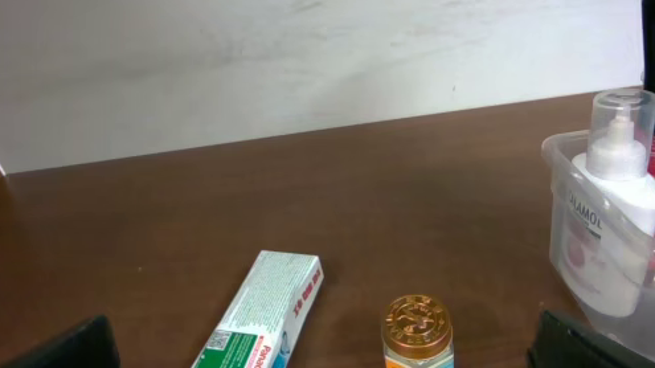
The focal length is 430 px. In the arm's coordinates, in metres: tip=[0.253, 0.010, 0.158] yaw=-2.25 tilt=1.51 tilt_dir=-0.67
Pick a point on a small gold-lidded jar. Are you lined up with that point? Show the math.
Small gold-lidded jar: pixel (416, 321)
Going straight down, the gripper lands: below the picture
Gap right in the picture ≈ 0.032 m
Gap up in the picture ≈ 0.105 m
Picture right, in the arm's axes = (cos(yaw), sin(yaw)) = (cos(-2.25), sin(-2.25)) = (-0.628, -0.778)
Picture up, in the arm's axes = (-sin(yaw), cos(yaw)) = (0.778, -0.628)
Move = gap right · picture right + gap up · picture up = 0.032 · (-0.628, -0.778) + 0.105 · (0.778, -0.628) = (0.062, -0.091) m
New position = tip + move = (0.253, 0.010) + (0.062, -0.091) = (0.315, -0.081) m
Length of the move = √(0.062² + (-0.091)²) = 0.110 m
Lined up (within 0.02 m)? 0.110 ≥ 0.02, so no
